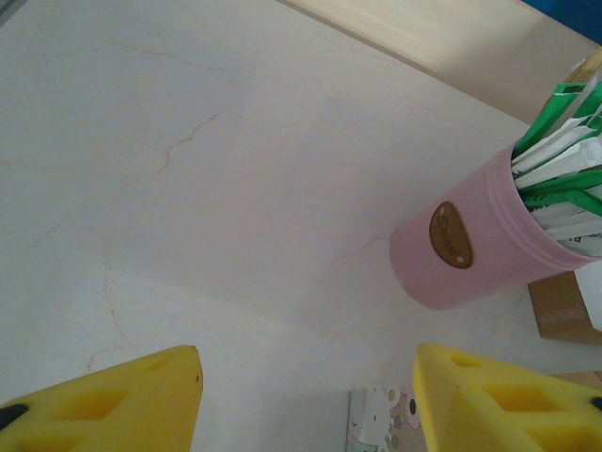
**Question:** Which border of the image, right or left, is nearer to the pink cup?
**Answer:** right

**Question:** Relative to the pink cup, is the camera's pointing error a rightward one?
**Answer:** no

